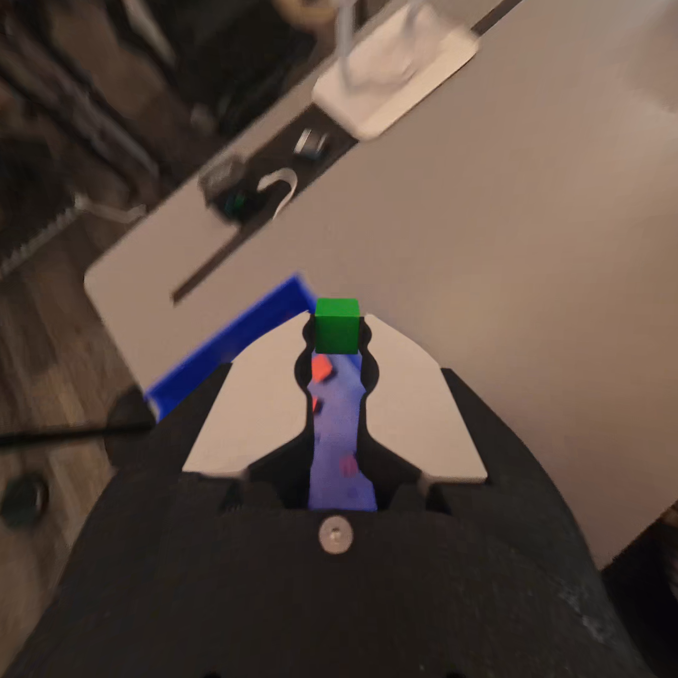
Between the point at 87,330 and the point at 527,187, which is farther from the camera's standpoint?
the point at 87,330

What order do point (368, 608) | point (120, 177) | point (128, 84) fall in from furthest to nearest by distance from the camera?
point (128, 84) → point (120, 177) → point (368, 608)

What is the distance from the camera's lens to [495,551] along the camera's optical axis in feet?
0.157

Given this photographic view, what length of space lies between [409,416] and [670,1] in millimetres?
732

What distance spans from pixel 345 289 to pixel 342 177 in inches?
7.26

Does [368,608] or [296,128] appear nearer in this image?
[368,608]

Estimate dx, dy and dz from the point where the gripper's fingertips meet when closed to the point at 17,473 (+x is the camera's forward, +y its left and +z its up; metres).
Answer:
(1.193, 1.511, -0.639)

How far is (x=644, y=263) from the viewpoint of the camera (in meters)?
0.333

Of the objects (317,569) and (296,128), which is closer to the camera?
(317,569)

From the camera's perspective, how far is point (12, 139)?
1717 mm

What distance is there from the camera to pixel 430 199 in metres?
0.404

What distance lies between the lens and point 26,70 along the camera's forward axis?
5.301 feet

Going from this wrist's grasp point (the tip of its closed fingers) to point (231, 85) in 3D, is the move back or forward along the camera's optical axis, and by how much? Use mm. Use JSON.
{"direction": "forward", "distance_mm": 874}

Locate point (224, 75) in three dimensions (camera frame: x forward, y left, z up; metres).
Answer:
(0.981, 0.396, 0.910)

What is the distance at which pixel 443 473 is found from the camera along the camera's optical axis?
0.063 m

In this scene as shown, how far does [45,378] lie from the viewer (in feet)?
4.663

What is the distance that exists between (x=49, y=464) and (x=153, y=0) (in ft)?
5.856

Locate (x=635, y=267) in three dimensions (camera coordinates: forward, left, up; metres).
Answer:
(0.334, -0.348, 0.084)

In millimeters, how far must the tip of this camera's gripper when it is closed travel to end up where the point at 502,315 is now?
292

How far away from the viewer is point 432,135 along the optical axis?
1.390 ft

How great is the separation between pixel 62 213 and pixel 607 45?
2.332 m

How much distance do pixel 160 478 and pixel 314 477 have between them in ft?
1.060

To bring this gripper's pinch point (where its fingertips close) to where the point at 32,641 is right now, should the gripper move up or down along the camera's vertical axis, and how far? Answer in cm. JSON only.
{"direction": "down", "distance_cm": 5.3}

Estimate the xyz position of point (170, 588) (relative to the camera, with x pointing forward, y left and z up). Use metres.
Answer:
(0.043, 0.025, -0.038)

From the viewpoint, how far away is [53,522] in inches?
48.98

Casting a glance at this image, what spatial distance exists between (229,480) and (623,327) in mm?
437

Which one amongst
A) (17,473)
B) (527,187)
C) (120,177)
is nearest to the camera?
(527,187)
